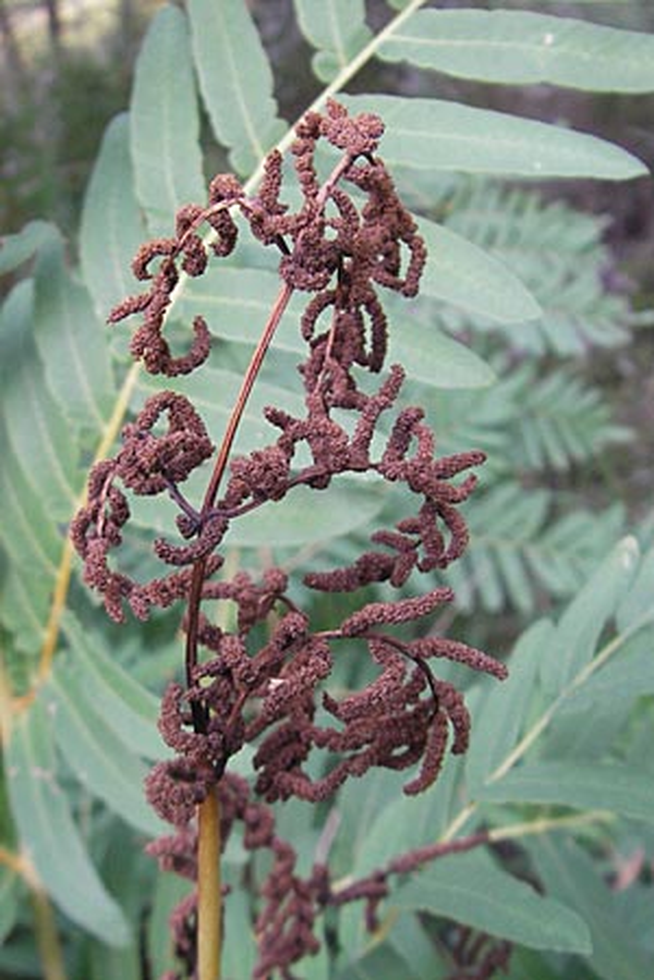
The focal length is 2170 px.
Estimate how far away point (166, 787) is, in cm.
26.7
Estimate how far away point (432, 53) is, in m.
0.334
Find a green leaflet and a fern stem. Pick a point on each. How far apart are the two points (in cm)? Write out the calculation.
Green leaflet: at (406, 327), depth ~ 32.6 cm
Fern stem: at (66, 547), depth ~ 37.1 cm
Gap in the image plane ~ 6.6 cm
Depth gap = 37.1 - 32.6 = 4.5 cm
Straight-line distance = sqrt(gap in the image plane**2 + depth gap**2) = sqrt(6.6**2 + 4.5**2) = 8.0 cm
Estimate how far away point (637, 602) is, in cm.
32.4
